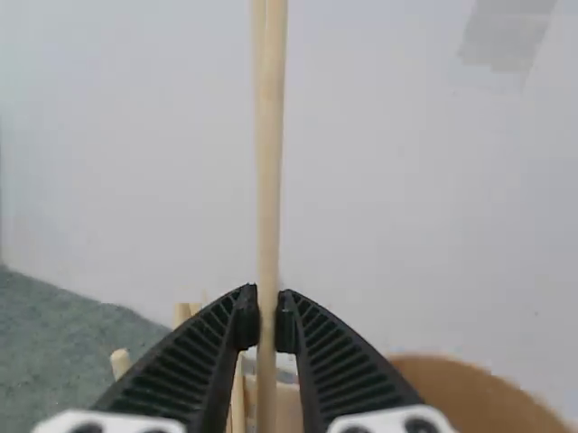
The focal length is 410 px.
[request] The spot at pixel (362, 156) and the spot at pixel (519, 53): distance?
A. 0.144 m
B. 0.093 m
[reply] A
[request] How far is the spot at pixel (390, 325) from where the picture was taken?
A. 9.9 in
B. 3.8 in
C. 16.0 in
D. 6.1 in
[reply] C
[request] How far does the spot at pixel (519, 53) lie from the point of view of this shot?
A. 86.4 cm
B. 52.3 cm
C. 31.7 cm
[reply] C
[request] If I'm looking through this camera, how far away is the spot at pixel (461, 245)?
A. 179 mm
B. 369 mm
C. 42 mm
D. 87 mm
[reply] B
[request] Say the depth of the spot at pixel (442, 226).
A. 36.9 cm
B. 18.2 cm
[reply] A
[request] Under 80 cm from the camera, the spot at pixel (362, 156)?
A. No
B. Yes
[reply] B
